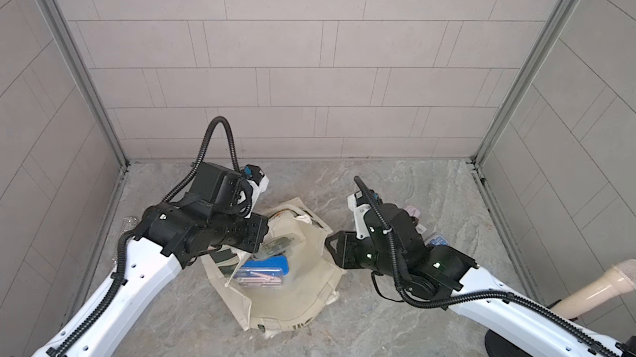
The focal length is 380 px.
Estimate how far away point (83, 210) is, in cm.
102.2
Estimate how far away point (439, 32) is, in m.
0.932
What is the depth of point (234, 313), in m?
0.764
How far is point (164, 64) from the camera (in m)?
0.995
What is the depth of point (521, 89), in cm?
101.4
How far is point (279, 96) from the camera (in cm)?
107.6
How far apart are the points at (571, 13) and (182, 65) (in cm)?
94.2
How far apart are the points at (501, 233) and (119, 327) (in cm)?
101.4
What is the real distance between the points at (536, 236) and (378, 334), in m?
0.509
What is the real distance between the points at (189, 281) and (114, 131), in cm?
53.4
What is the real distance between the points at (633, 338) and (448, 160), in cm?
83.7
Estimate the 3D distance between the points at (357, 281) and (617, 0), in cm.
80.5
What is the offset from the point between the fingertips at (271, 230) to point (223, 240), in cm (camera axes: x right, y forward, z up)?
-7.0, -13.6, -0.2
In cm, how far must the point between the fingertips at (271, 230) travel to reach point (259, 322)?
18.8
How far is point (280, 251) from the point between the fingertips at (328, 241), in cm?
21.8
